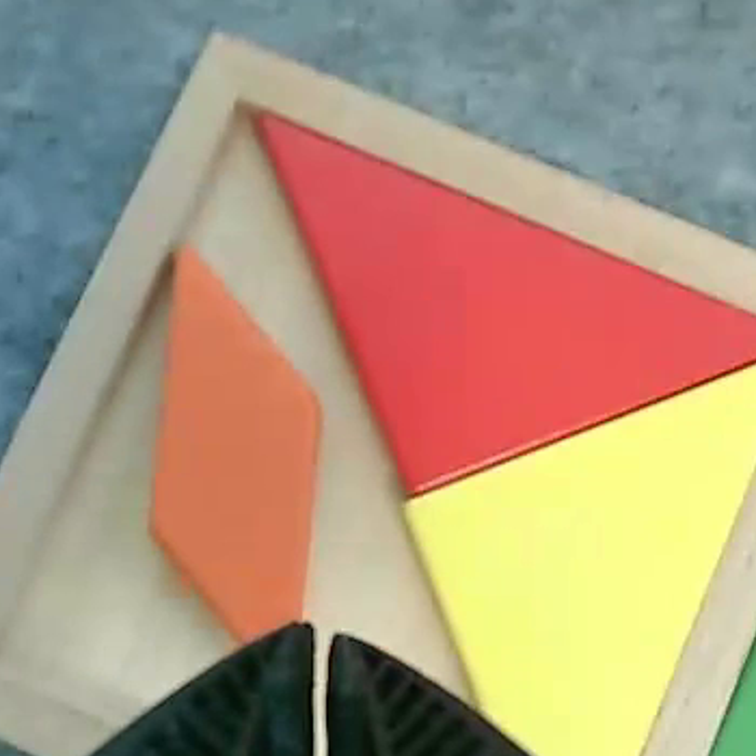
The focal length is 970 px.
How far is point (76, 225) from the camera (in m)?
0.171
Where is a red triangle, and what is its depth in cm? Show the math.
Location: (500, 333)
Opposite edges: (417, 492), (529, 223)
Span in the image = sqrt((529 - 417)**2 + (492 - 223)**2) = 291 px
Actual span ~ 4.8 cm
Depth = focal length * actual span / span in the image = 970 * 4.8 / 291 = 16.0 cm
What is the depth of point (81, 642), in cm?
15.9
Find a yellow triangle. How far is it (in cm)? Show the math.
Location: (571, 554)
Opposite edges: (449, 485), (706, 588)
Span in the image = sqrt((706 - 449)**2 + (588 - 485)**2) = 277 px
Actual span ~ 4.4 cm
Depth = focal length * actual span / span in the image = 970 * 4.4 / 277 = 15.4 cm
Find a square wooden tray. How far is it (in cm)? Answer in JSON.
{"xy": [63, 625], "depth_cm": 16.0}
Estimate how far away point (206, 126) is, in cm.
16.4
